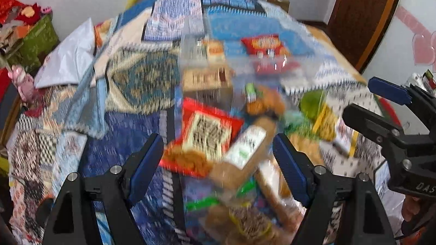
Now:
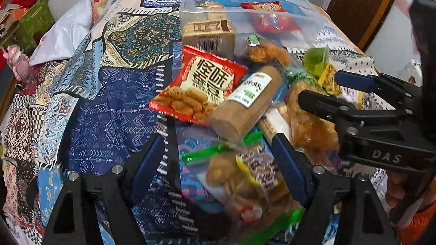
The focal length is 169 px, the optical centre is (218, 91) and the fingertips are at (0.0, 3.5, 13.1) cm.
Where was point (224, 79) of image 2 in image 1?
[222, 135]
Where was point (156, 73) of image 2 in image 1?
[159, 121]
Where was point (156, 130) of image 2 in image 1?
[163, 176]
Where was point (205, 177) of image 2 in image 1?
[204, 222]
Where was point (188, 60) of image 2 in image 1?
[188, 118]
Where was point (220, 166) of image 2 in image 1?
[216, 214]
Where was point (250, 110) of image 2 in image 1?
[243, 170]
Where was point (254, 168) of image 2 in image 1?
[243, 222]
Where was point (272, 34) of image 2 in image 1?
[270, 75]
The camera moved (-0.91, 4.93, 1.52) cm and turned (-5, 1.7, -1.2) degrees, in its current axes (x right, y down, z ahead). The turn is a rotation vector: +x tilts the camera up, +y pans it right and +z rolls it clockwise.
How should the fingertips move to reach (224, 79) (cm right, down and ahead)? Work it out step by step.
In image 1: (222, 135)
Lens distortion: small
Without the rotation = (222, 135) rotated by (5, -1.7, 1.2) degrees = (216, 120)
Shift in y = 120 − 79 = 41 px
Pixels from centre = 120 − 91 = 29 px
Depth = (focal length × move down − pixels from centre × move ahead) ÷ shift = (169 × 4.93 − 29 × 1.52) ÷ 41 = (833.17 − 44.08) ÷ 41 = 789.09 ÷ 41 = 19.2 cm
Right of the camera = (x − centre x) × depth ÷ focal length = (224 − 218) × 19.2 ÷ 169 = 0.7 cm
Down from the camera = (y − centre y) × depth ÷ focal length = (79 − 91) × 19.2 ÷ 169 = -1.4 cm
Offset = (right, down, depth) − fingertips = (0.7, -1.4, 19.2) − (0.0, 3.5, 13.1) = (0.7, -4.9, 6.1) cm
Would closing now pinch that exact spot? no
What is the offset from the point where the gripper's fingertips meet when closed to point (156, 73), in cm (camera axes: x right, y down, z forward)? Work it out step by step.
In image 1: (159, 121)
Lens distortion: too large to triangulate
Depth ≈ 23.8 cm
Right of the camera ≈ -9.4 cm
Down from the camera ≈ -2.7 cm
Offset = (right, down, depth) − fingertips = (-9.4, -2.7, 23.8) − (0.0, 3.5, 13.1) = (-9.4, -6.2, 10.7) cm
Would closing now pinch that exact spot? no
